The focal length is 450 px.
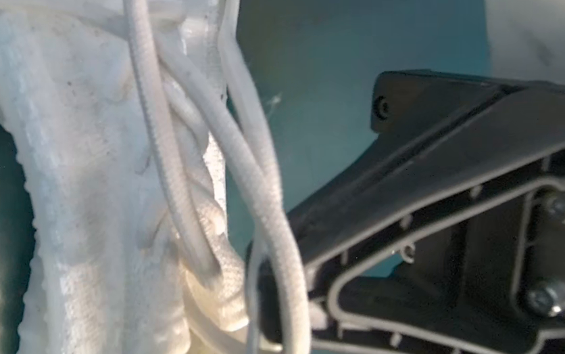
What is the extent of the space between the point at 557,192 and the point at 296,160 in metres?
0.143

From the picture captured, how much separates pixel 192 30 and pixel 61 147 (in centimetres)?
5.0

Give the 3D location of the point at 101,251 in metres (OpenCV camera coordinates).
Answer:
(-0.047, 0.018, 0.113)

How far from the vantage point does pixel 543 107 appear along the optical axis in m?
0.108

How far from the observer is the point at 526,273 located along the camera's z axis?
118 mm

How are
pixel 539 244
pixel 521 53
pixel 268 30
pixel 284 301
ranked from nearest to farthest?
pixel 284 301 → pixel 539 244 → pixel 521 53 → pixel 268 30

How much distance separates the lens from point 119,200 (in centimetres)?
11.2

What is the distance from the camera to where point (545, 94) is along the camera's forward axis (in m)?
0.111

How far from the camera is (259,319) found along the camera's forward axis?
0.320 ft

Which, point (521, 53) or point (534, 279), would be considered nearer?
point (534, 279)

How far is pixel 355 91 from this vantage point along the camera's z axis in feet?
0.871

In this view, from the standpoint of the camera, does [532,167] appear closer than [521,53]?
Yes

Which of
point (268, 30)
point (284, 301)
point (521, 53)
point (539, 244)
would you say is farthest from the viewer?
point (268, 30)

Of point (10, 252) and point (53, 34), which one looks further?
point (10, 252)

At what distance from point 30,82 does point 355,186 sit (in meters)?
0.077

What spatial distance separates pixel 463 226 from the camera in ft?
0.399

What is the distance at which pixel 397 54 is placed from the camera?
0.946ft

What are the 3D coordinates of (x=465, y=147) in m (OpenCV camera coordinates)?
(0.039, -0.006, 0.107)

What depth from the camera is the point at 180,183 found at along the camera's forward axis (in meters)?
0.091

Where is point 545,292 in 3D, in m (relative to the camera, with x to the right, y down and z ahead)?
(0.056, 0.023, 0.114)

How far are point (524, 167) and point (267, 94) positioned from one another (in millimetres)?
125

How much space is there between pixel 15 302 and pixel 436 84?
0.485ft

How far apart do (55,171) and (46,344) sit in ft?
0.181
